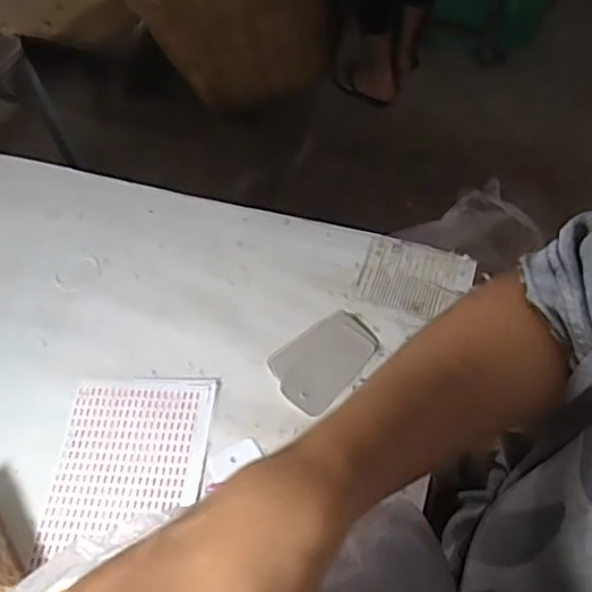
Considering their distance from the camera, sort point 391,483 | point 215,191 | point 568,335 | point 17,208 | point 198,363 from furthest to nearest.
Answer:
point 215,191
point 17,208
point 198,363
point 568,335
point 391,483

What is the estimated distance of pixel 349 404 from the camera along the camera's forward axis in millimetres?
292

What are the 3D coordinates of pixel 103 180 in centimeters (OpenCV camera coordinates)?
(-25.1, -15.2, 87.8)

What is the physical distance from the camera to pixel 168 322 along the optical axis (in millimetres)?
761

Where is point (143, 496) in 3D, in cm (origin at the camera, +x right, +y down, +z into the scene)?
(-14.7, 19.3, 65.2)

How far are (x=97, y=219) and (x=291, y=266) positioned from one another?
26.0 centimetres

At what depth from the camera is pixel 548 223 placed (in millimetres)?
1788

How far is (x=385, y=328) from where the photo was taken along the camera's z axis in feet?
2.33

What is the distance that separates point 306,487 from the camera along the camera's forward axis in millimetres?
248

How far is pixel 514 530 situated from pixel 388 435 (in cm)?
17.4

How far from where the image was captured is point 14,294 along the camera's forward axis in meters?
0.80

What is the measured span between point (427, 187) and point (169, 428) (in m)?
1.37

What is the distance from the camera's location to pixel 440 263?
74.6 cm

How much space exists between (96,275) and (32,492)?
25.7 cm

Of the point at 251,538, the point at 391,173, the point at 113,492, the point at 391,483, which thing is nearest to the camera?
the point at 251,538

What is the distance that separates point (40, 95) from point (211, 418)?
1132mm

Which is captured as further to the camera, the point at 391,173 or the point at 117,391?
the point at 391,173

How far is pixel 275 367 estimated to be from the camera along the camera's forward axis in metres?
0.71

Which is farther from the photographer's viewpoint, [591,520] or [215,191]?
[215,191]

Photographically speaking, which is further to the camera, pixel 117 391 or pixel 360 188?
pixel 360 188

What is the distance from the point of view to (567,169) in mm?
1828

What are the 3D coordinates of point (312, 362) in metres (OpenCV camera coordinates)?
(0.019, 0.070, 0.696)

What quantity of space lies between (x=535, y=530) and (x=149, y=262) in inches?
22.24
